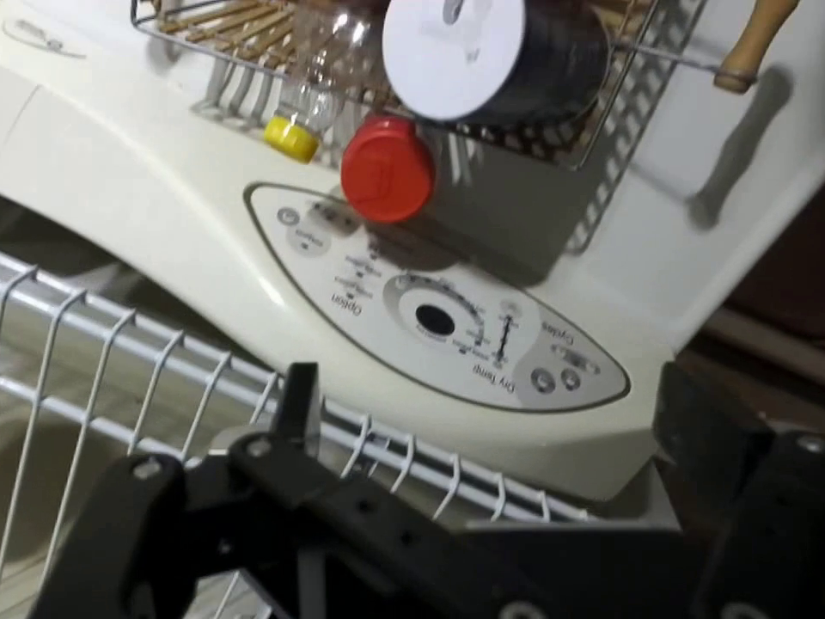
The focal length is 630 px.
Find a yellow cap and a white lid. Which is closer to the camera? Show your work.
Yellow cap: pixel (288, 138), depth ≈ 40.6 cm
White lid: pixel (449, 61), depth ≈ 33.1 cm
Depths: 33.1 < 40.6
Answer: white lid
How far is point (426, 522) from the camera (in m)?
0.09
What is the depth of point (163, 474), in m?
0.11
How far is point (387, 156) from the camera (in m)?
0.42
